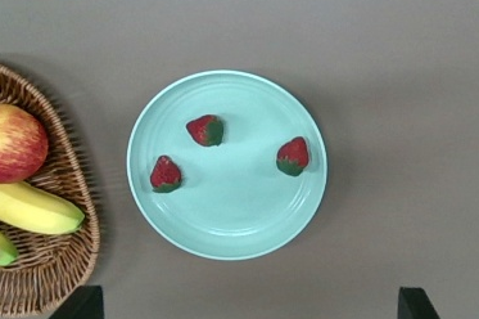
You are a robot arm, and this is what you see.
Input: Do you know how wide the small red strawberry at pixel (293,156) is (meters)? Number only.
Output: 0.031
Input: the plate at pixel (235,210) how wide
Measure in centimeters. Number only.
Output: 19.8
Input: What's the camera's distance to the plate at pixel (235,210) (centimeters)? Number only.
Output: 52.6
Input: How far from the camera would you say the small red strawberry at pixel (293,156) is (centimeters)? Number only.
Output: 48.4
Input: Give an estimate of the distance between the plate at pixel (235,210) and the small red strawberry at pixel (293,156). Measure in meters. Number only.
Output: 0.095
